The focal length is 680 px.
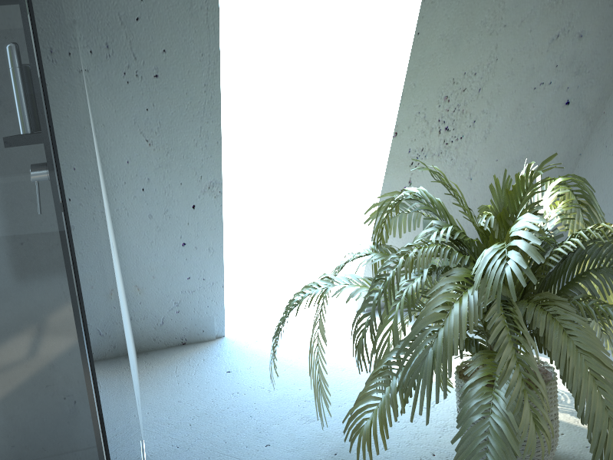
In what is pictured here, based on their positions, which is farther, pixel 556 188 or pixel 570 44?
pixel 570 44

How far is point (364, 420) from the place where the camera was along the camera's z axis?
1.59 meters

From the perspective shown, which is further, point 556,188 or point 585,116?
point 585,116

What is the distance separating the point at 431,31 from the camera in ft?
7.57

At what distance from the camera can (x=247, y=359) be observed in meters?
2.95

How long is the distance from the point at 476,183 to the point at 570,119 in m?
0.45

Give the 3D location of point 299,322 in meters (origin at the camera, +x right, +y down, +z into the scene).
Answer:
(-0.03, 0.46, 3.35)

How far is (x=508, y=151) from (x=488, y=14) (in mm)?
712

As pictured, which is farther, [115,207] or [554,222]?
[115,207]

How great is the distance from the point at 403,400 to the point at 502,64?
1458 millimetres

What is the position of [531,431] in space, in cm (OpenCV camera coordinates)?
(46, 41, 140)

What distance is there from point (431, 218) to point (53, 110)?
1222mm

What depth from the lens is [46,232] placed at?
816mm

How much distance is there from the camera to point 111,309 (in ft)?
5.01

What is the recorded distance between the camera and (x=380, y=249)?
199cm

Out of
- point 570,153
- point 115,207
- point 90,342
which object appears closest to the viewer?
point 90,342

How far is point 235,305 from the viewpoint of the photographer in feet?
11.7

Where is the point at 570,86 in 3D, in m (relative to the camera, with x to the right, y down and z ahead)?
(1.03, -0.56, 2.69)

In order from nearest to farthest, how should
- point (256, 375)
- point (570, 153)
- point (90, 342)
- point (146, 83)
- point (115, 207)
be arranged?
point (90, 342) < point (146, 83) < point (115, 207) < point (256, 375) < point (570, 153)

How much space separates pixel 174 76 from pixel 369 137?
3.24ft

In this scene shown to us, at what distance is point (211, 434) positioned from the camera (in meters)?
2.31

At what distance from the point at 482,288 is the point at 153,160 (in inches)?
52.1

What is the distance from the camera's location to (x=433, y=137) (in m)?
2.68
